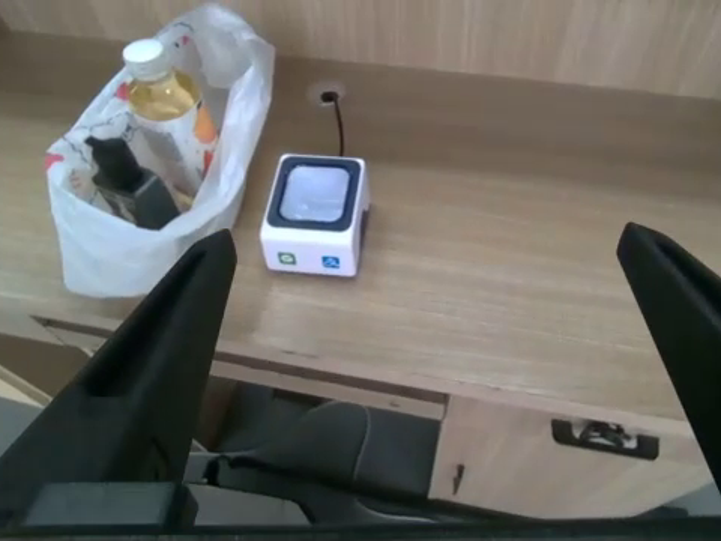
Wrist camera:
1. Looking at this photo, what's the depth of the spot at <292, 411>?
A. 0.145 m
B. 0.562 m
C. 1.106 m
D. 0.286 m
C
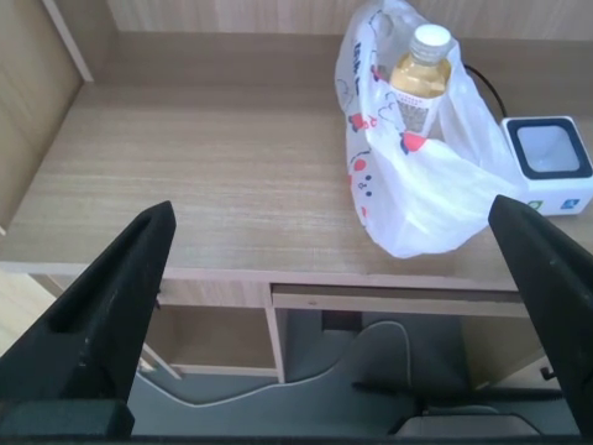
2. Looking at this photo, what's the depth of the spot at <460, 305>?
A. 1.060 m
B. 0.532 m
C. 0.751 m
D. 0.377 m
B
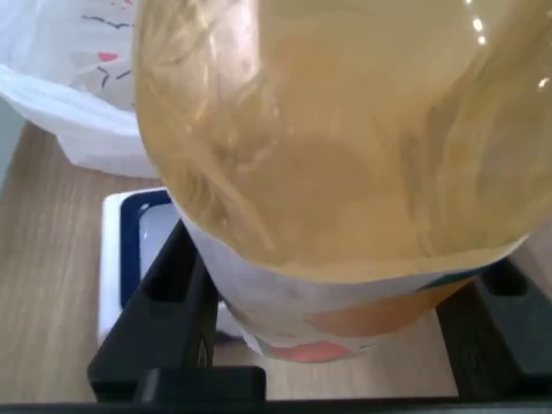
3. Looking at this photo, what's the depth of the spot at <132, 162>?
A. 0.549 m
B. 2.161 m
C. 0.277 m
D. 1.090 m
C
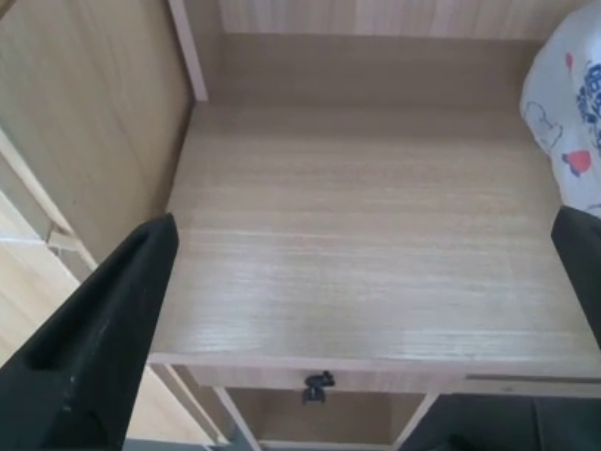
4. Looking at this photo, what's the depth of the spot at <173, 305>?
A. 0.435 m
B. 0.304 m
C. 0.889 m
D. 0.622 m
A
